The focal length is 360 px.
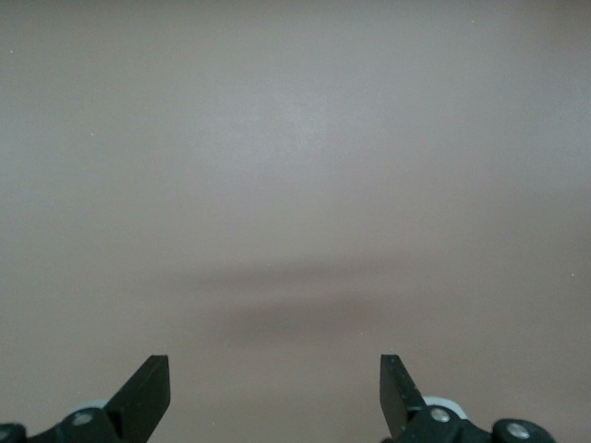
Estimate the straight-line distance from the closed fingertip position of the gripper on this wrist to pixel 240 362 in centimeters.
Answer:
49.5

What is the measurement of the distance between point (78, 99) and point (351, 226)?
0.485 metres

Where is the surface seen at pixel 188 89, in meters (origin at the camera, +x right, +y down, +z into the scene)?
(-0.174, -0.216, 0.568)

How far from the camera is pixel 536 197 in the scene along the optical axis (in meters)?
0.601

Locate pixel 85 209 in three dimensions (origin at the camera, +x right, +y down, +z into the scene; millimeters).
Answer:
(-350, -26, 584)

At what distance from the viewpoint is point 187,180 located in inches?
22.95

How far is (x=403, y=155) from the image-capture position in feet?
1.927

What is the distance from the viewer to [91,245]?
59.1 centimetres

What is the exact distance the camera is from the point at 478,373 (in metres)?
0.631

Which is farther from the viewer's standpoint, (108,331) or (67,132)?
(108,331)

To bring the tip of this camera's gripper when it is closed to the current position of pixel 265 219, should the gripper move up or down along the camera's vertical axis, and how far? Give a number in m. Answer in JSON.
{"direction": "up", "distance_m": 0.073}

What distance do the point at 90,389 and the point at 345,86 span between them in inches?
26.46

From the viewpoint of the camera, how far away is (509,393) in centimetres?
63.7

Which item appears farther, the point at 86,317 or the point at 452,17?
the point at 86,317

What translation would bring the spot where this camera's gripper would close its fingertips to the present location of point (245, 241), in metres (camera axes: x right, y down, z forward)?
(-0.078, -0.036, 0.432)

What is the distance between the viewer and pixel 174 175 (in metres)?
0.582

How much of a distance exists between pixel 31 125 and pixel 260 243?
16.19 inches

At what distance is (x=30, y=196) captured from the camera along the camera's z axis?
0.579 meters

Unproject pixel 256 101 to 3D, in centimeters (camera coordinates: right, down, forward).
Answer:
(-6.7, -19.9, 57.2)

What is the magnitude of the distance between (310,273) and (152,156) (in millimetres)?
322

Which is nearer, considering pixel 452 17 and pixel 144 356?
pixel 452 17

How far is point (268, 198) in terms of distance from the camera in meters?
0.589

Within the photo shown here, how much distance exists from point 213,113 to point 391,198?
321 mm

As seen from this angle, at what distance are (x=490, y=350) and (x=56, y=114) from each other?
0.830 meters

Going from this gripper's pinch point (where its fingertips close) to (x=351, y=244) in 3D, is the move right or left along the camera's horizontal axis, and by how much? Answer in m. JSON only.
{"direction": "right", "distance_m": 0.099}
